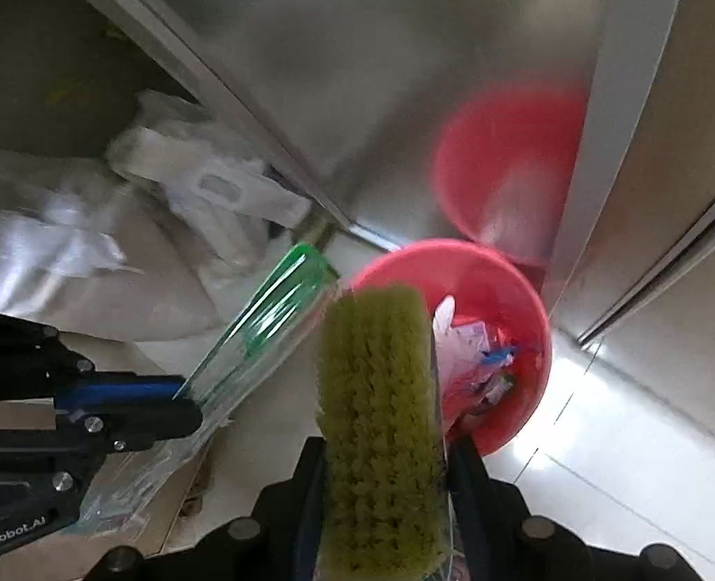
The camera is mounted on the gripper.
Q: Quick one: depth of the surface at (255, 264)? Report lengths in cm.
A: 55.6 centimeters
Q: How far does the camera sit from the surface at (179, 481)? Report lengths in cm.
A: 58.0 centimeters
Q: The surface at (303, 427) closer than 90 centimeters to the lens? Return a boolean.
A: true
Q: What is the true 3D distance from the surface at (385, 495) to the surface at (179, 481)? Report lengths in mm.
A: 622 millimeters
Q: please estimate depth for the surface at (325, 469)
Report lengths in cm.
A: 10.0 centimeters
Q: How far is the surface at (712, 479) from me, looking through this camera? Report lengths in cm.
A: 40.6 centimeters
